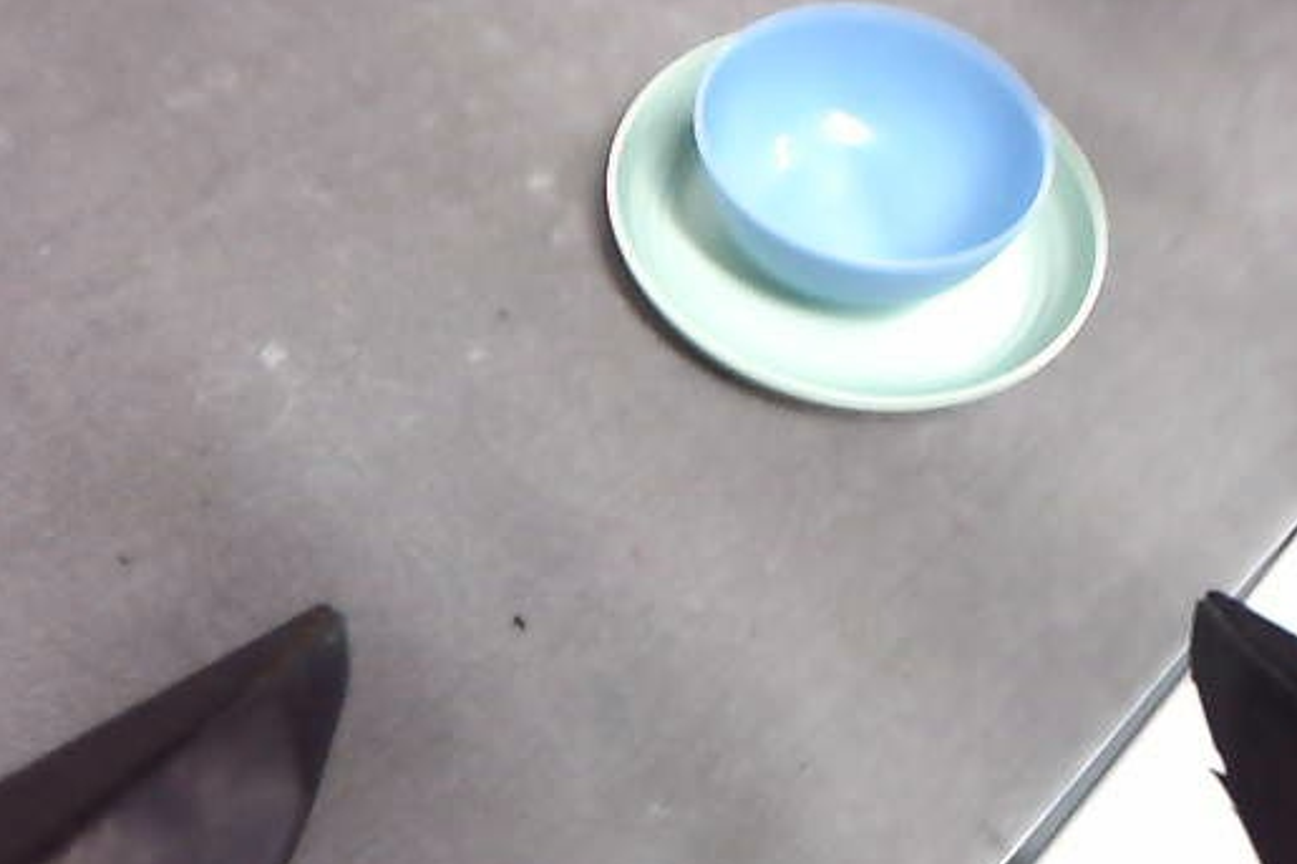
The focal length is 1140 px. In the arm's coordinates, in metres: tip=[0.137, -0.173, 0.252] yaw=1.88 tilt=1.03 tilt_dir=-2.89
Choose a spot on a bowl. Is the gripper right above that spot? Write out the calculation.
Bowl: pixel (872, 149)
Spot straight below the gripper: below the picture
Gap right in the picture ≈ 0.062 m
Gap up in the picture ≈ 0.318 m
Picture right, in the arm's axes = (cos(yaw), sin(yaw)) = (cos(1.88), sin(1.88)) = (-0.304, 0.953)
Picture up, in the arm's axes = (-sin(yaw), cos(yaw)) = (-0.953, -0.304)
Move = gap right · picture right + gap up · picture up = 0.062 · (-0.304, 0.953) + 0.318 · (-0.953, -0.304) = (-0.322, -0.038) m
New position = tip + move = (0.137, -0.173) + (-0.322, -0.038) = (-0.185, -0.211) m
Distance to move = √((-0.322)² + (-0.038)²) = 0.324 m
Lined up (within 0.02 m)? 0.324 ≥ 0.02, so no
